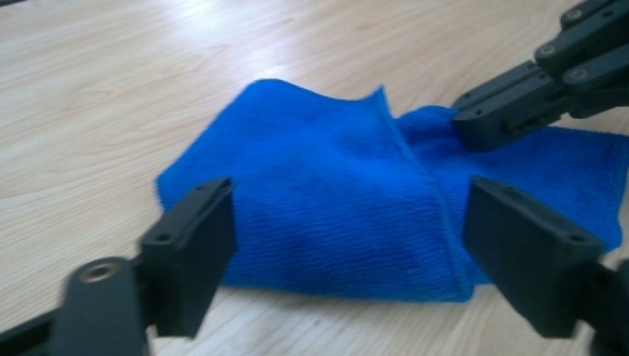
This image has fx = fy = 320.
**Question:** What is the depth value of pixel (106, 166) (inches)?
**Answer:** 7.6 inches

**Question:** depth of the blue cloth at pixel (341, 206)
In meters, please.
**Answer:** 0.142 meters

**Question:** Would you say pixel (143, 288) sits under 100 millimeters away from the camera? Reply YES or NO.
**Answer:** YES

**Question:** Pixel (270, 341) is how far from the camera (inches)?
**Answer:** 5.5 inches

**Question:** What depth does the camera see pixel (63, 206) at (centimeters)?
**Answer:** 17.7 centimeters

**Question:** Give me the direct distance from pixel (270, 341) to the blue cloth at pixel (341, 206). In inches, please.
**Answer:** 2.6 inches

